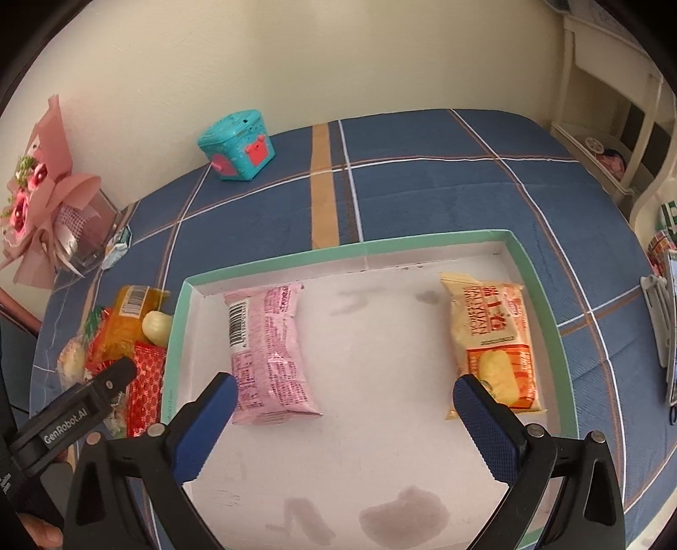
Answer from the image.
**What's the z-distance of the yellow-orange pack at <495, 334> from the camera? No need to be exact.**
14 centimetres

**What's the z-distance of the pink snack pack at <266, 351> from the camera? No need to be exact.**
16 centimetres

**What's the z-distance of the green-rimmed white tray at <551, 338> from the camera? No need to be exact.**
14 centimetres

